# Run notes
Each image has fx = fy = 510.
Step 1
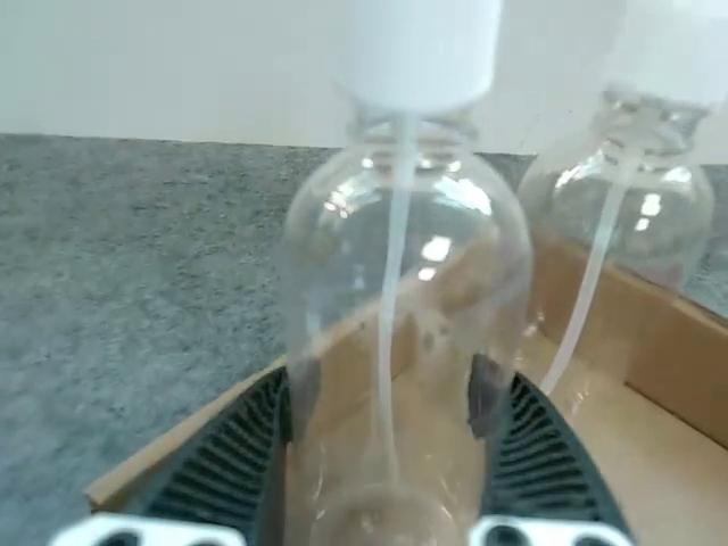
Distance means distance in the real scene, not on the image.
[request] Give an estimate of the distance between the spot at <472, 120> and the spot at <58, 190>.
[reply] 22.4 cm
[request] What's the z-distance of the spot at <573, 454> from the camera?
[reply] 9.0 cm
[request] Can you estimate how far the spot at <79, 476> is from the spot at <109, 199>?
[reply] 15.1 cm
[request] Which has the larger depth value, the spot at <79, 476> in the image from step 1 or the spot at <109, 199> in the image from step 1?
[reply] the spot at <109, 199> in the image from step 1
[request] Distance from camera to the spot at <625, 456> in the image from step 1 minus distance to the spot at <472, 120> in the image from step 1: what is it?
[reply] -13.1 cm
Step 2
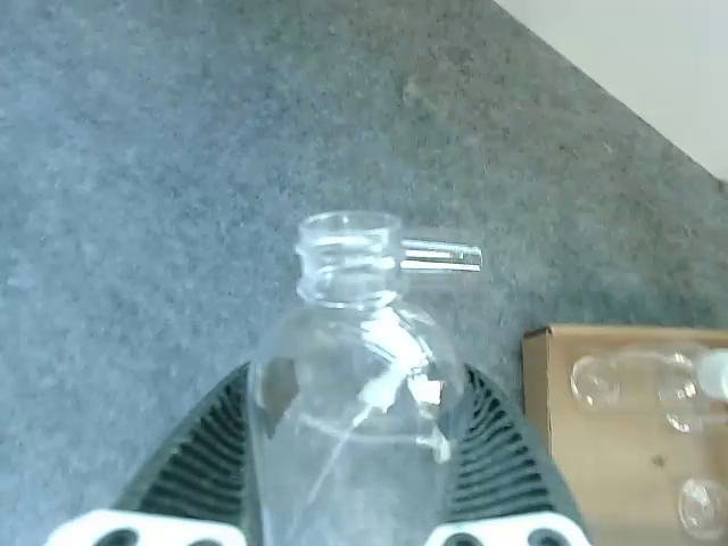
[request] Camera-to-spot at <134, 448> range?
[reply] 30.5 cm
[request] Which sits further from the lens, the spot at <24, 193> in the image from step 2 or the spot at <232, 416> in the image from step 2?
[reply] the spot at <24, 193> in the image from step 2
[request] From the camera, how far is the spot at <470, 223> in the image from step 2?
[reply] 37.2 cm
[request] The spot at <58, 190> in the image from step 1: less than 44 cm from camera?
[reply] yes
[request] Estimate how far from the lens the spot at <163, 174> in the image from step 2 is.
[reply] 35.0 cm
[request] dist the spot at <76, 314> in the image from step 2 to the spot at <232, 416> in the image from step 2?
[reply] 26.8 cm
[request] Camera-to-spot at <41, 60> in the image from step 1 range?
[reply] 28.1 cm
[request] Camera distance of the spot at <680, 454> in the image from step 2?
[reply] 34.3 cm
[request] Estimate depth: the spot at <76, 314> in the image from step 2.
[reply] 32.0 cm
